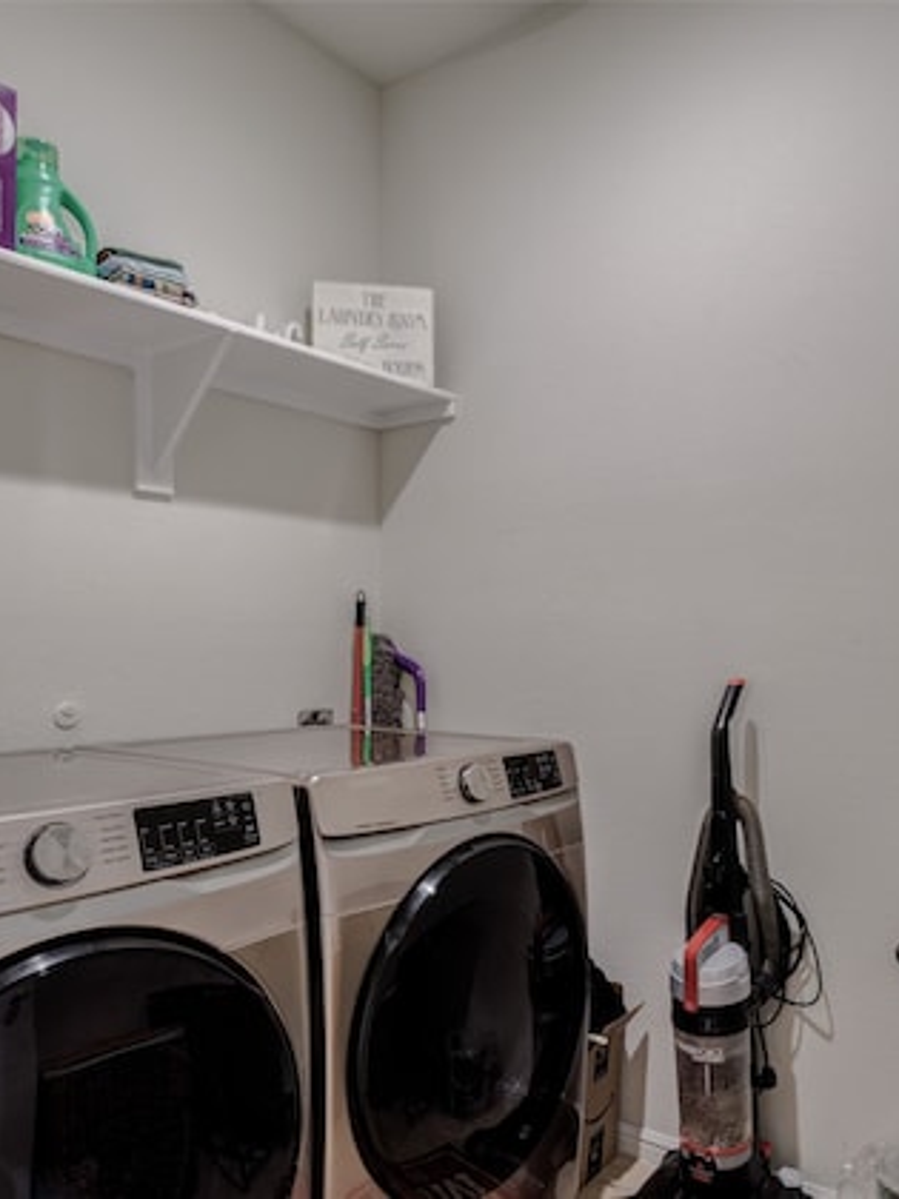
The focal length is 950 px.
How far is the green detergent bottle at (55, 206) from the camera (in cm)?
163.2
